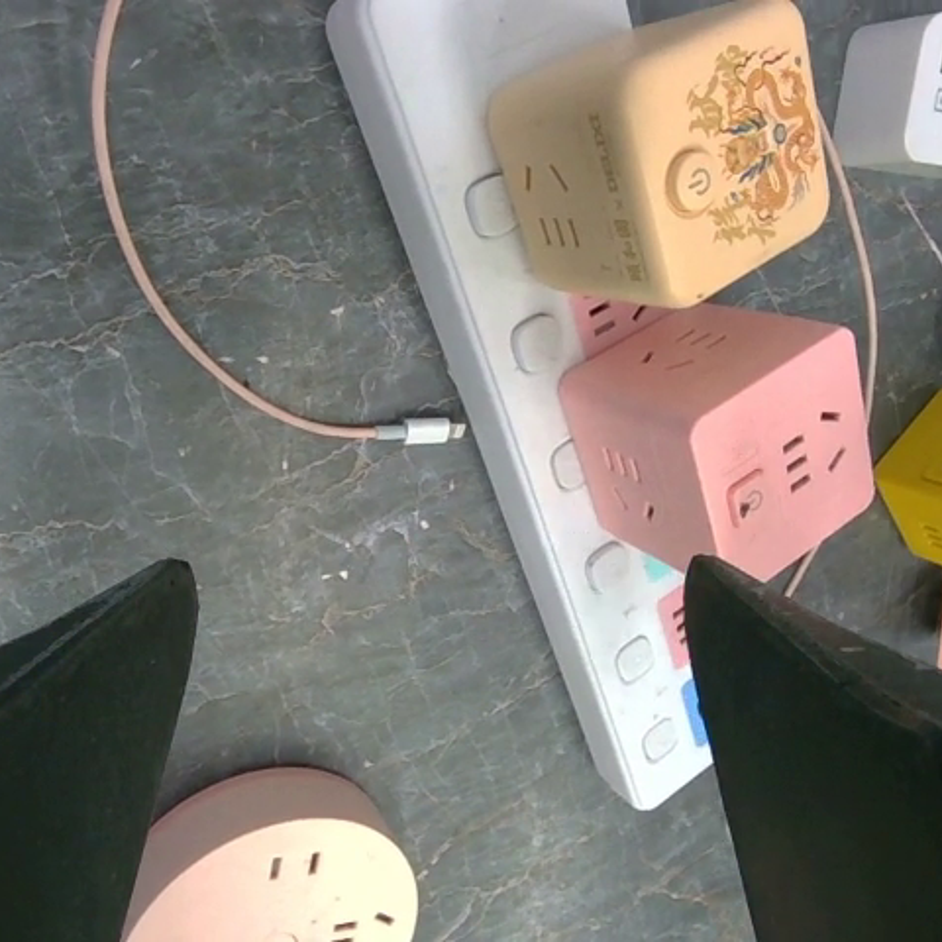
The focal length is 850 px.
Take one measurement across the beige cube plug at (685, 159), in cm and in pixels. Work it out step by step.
Physical size ≈ 7.5 cm
Opposite edges: (516, 212), (818, 119)
Apparent size = √((818 - 516)² + (212 - 119)²) = 316 px
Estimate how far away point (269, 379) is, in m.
0.247
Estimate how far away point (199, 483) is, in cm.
24.6
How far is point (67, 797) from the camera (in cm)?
9.9
